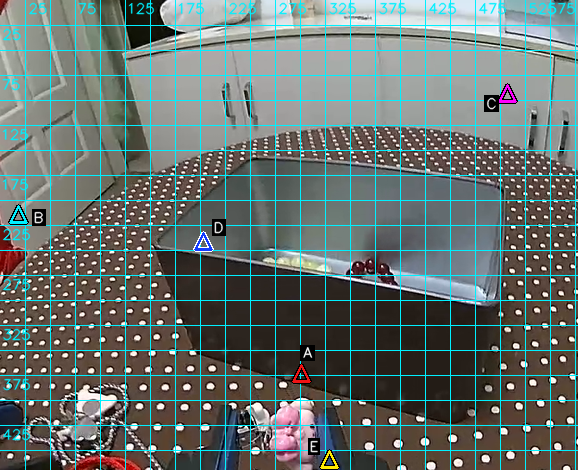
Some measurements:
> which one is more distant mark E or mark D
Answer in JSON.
{"value": "mark D"}
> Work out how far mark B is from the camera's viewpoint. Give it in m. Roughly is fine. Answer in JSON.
{"value_m": 1.64}
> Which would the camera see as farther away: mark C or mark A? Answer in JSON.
{"value": "mark C"}
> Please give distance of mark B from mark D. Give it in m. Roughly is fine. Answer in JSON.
{"value_m": 1.82}
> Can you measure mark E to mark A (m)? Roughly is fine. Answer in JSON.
{"value_m": 0.09}
